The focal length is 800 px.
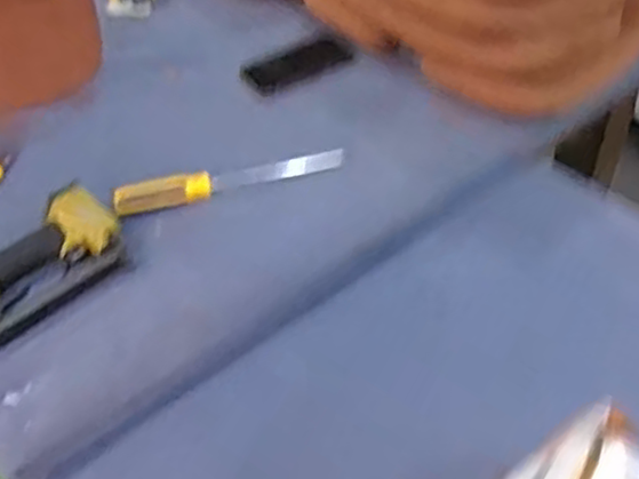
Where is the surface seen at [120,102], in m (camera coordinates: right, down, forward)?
(-0.267, -0.185, 1.082)

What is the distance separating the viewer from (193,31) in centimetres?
119.3

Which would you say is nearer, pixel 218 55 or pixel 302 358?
pixel 302 358

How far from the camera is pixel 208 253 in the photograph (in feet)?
2.911

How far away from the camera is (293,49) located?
1164mm

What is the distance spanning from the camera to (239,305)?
2.823 feet

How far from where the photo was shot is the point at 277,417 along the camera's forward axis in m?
0.849

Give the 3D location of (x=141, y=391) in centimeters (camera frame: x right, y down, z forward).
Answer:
(-17.8, 15.2, 81.7)

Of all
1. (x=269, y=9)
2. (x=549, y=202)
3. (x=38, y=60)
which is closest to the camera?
(x=549, y=202)

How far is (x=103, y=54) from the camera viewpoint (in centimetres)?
113.7

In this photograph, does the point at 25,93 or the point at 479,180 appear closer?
the point at 479,180

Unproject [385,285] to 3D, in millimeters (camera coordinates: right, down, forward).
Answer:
(75, 51, 903)

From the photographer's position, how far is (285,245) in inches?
35.43

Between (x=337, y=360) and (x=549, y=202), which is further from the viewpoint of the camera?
(x=549, y=202)

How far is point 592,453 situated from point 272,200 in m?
0.508

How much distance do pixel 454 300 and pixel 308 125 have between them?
0.316m

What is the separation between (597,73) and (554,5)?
14.9 cm

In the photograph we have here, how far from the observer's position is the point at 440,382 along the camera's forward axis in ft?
2.909

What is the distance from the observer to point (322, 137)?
3.392ft

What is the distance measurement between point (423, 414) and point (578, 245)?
10.76 inches

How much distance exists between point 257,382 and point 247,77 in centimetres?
47.2

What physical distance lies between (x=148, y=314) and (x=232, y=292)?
91 millimetres

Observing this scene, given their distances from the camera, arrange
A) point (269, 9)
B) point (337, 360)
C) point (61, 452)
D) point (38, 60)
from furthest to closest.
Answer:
point (269, 9) > point (38, 60) > point (337, 360) > point (61, 452)
